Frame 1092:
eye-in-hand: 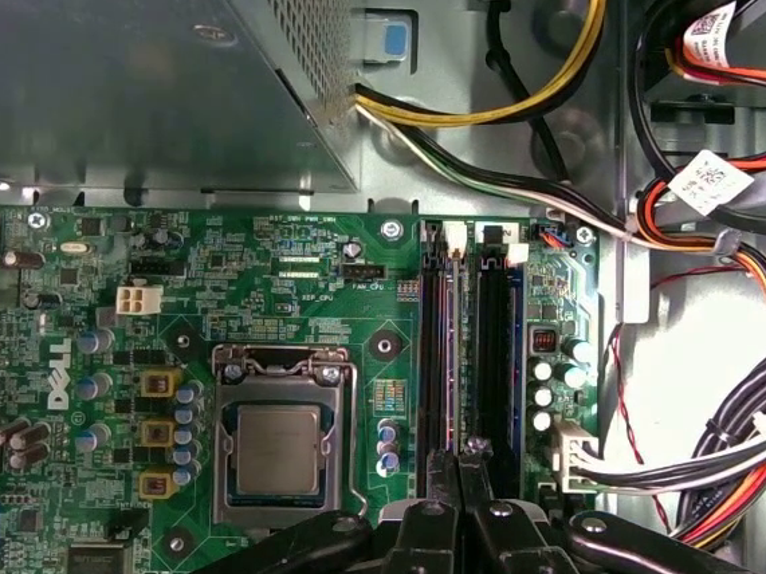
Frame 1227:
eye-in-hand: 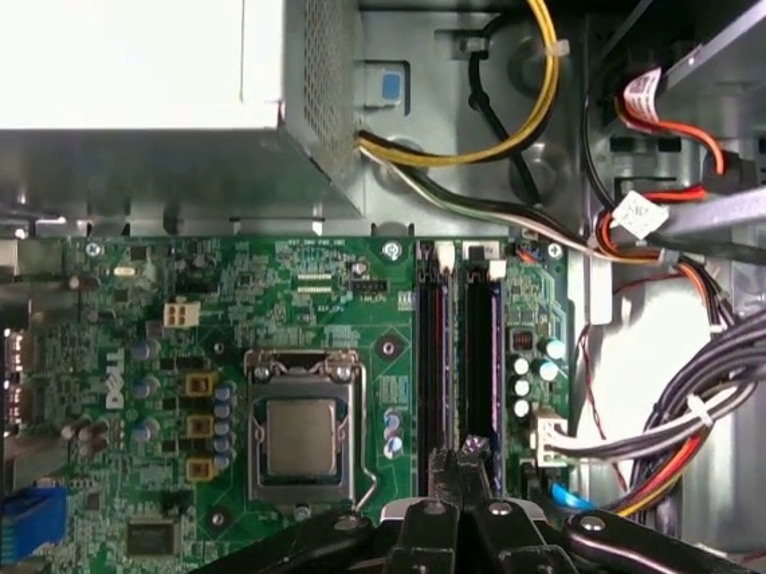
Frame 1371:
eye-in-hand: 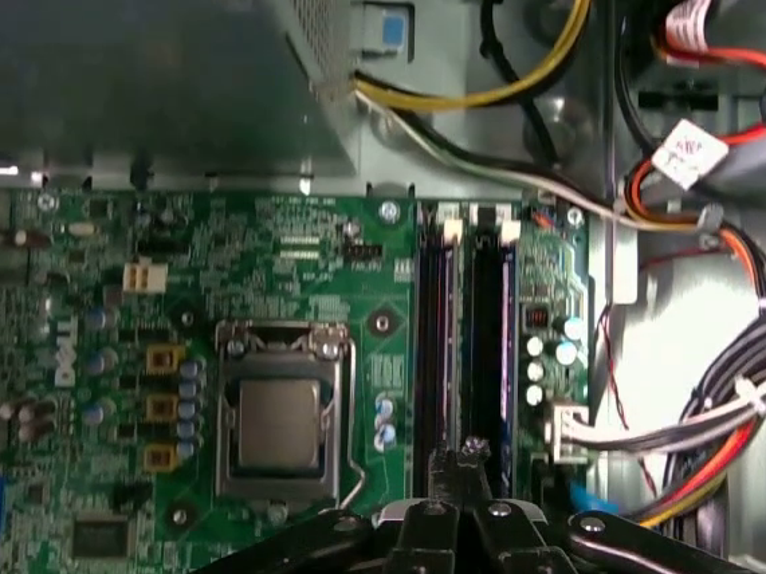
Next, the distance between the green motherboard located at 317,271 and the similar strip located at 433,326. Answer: Approx. 5.0 cm.
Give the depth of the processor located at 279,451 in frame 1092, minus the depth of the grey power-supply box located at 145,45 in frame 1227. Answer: 9.5 cm.
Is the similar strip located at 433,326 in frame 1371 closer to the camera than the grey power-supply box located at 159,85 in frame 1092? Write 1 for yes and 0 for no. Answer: 0
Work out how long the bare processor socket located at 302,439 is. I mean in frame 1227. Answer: Approx. 6.5 cm.
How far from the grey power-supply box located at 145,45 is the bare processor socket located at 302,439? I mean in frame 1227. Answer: Approx. 17.5 cm.
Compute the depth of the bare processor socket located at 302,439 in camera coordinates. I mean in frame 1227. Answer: Approx. 22.8 cm.
